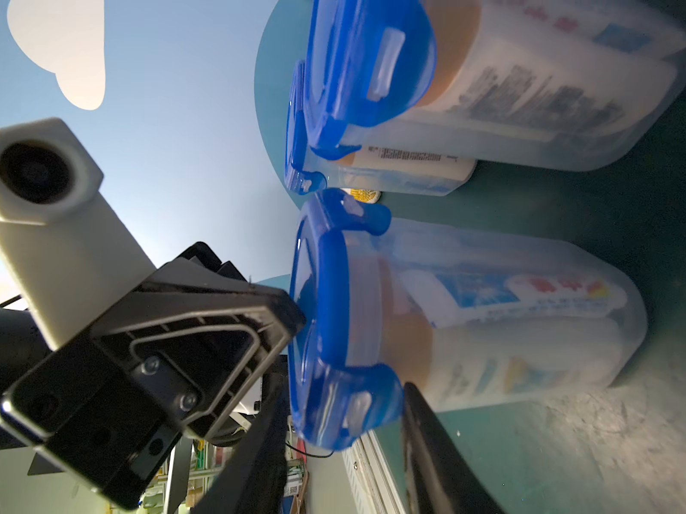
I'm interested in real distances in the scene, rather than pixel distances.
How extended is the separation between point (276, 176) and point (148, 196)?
0.301 m

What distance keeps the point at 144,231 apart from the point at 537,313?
2.627 feet

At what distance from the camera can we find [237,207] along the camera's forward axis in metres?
0.721

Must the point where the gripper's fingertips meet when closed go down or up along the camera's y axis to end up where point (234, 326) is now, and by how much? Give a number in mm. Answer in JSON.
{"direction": "up", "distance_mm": 23}

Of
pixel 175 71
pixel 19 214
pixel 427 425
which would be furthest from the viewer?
pixel 175 71

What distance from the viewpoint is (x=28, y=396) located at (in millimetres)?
96

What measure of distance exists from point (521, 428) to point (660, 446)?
0.232ft

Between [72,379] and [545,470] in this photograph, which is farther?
[545,470]

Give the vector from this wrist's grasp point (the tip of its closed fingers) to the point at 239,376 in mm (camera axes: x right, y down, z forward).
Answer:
(-40, -1, 19)

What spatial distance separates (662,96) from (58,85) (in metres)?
0.889

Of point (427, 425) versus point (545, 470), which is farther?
point (545, 470)

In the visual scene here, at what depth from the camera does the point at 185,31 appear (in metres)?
0.592

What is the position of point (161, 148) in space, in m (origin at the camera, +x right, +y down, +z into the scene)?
(-0.418, -0.234, 0.642)

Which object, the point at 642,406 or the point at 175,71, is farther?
the point at 175,71

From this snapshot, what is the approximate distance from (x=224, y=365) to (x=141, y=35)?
759mm

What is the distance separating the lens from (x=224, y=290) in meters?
0.112

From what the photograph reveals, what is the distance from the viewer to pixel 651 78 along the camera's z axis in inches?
4.32

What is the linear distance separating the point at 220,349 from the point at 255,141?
66.1cm

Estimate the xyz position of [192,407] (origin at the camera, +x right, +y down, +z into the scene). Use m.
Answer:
(-0.061, 0.057, 0.119)

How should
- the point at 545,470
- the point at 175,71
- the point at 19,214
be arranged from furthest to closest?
the point at 175,71, the point at 545,470, the point at 19,214

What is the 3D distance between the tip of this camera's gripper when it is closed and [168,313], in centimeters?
6.8

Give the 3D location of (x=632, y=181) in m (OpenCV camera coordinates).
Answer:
(0.134, -0.033, 0.135)

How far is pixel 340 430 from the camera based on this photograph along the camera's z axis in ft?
0.283

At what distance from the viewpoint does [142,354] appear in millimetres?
114

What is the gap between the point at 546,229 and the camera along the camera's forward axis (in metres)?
0.175

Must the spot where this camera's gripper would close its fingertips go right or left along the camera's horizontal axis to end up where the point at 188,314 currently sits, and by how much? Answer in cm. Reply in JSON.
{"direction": "left", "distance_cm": 5.4}

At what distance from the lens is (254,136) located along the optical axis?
0.684m
